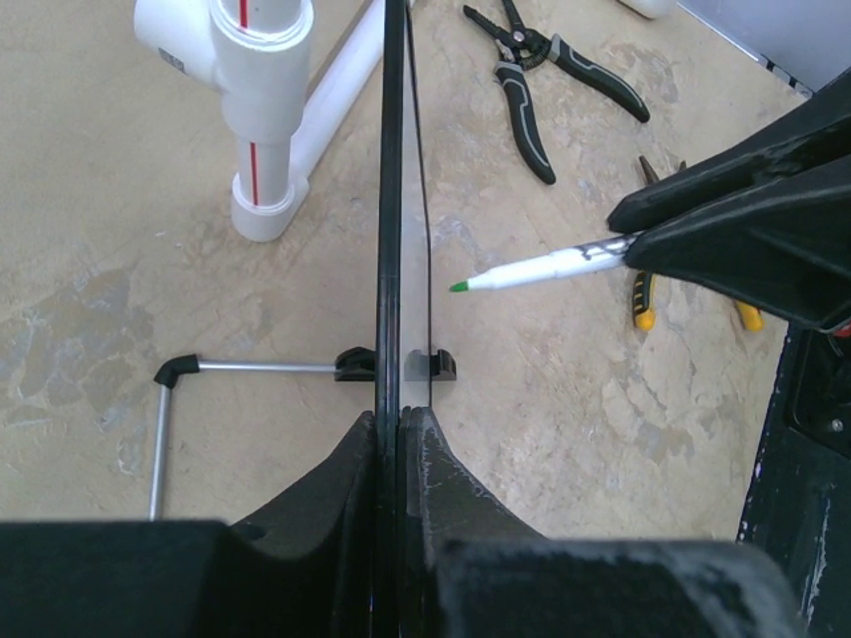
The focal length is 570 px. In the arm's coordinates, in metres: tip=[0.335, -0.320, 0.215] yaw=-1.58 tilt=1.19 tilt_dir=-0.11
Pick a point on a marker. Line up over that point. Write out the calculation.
Marker: pixel (599, 255)
Where the gripper would land: (330, 475)
Offset right in the image ≈ 0.067 m
Offset up in the image ≈ 0.058 m
Image right, in the arm's axes = (cos(yaw), sin(yaw)) = (cos(-1.58), sin(-1.58)) = (-0.009, -1.000)
Image up, in the arm's axes = (-sin(yaw), cos(yaw)) = (1.000, -0.009)
Move = offset right × image right + offset up × image up = 0.067 × (-0.009, -1.000) + 0.058 × (1.000, -0.009) = (0.057, -0.068) m
Goal = tip + move = (0.335, -0.320) + (0.057, -0.068) = (0.392, -0.388) m
Distance to move = √(0.057² + (-0.068)²) = 0.089 m
Already lined up (within 0.02 m)? 0.089 ≥ 0.02, so no
